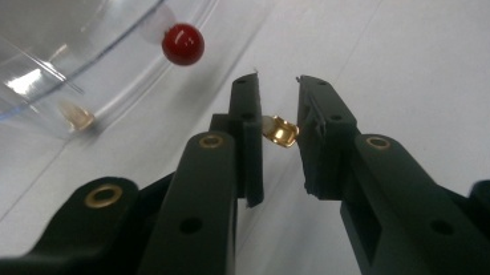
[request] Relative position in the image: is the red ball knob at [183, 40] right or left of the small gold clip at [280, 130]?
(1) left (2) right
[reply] (1) left
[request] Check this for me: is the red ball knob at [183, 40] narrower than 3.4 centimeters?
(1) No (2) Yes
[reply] (2) Yes
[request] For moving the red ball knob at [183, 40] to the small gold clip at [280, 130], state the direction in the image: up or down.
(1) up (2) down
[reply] (2) down
